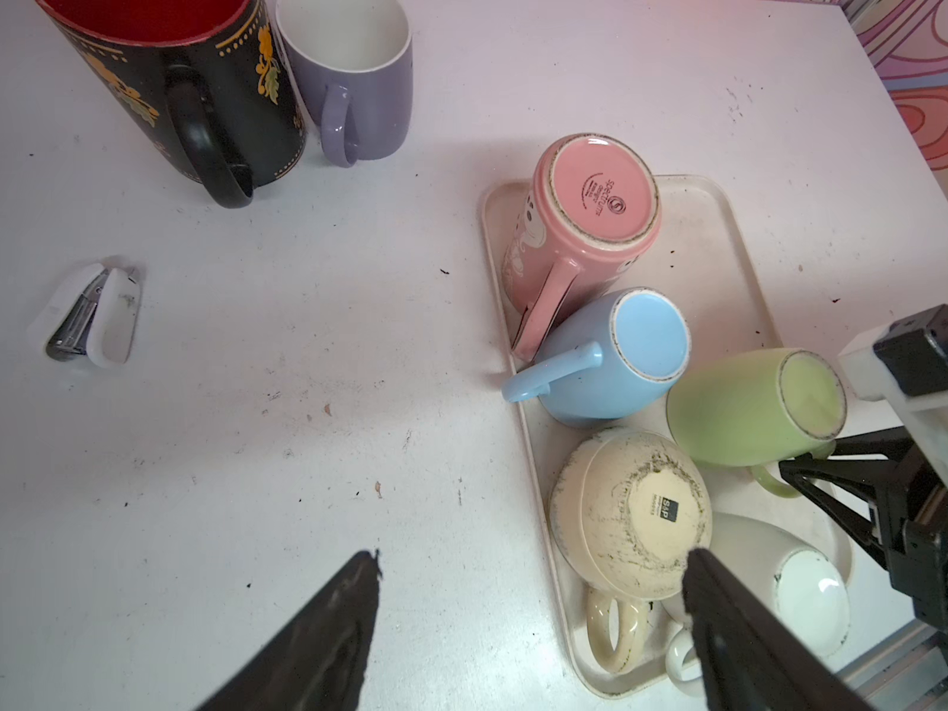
If you listed the objects in the order a Hebrew reader scans a line, which comes first, the green mug near x=759, y=408 or the lavender mug near x=376, y=82?
1. the lavender mug
2. the green mug
Answer: 2
Suppose the green mug near x=759, y=408 is to be moved into the lavender mug near x=376, y=82's column of the photo. Is the needed shift toward the right?
1. no
2. yes
Answer: 1
If someone viewed this photo upside down, would the lavender mug near x=376, y=82 look lower than the green mug near x=759, y=408 to them?
1. no
2. yes
Answer: 2
